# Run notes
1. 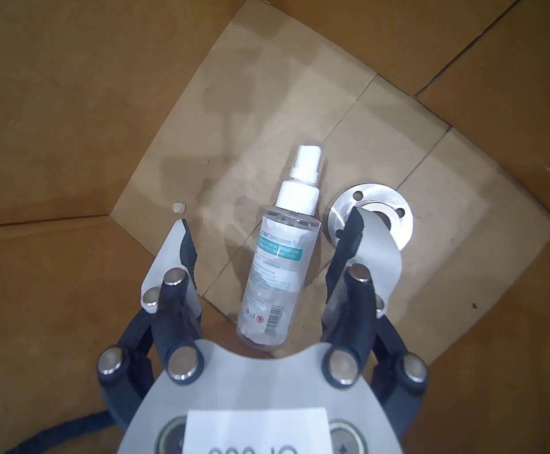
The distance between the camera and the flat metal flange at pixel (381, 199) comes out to 150 mm.
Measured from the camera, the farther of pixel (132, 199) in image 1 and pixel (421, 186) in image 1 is pixel (132, 199) in image 1.
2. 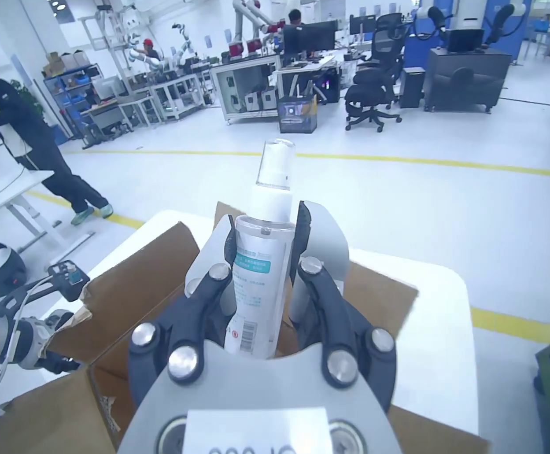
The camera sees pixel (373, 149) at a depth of 2167 mm.
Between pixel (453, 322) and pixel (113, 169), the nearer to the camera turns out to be pixel (453, 322).
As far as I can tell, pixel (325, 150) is 2322 mm from the camera.
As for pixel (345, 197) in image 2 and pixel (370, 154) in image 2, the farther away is pixel (370, 154) in image 2.
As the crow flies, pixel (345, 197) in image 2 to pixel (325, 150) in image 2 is 874 mm.
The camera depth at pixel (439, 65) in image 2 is 2263 mm.
